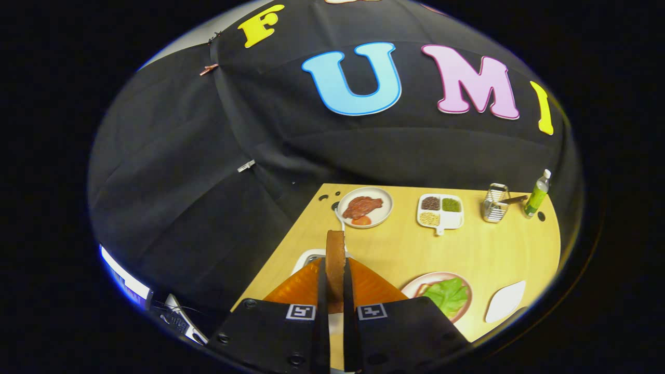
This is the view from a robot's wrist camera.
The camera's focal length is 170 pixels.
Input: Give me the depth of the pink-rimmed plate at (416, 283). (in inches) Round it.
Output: 13 inches.
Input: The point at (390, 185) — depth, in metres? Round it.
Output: 0.73 metres.
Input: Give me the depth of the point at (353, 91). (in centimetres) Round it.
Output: 48 centimetres.
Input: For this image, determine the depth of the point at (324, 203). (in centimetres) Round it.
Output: 71 centimetres.
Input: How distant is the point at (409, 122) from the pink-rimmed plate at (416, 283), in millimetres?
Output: 559 millimetres.
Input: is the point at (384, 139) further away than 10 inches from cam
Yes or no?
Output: Yes.
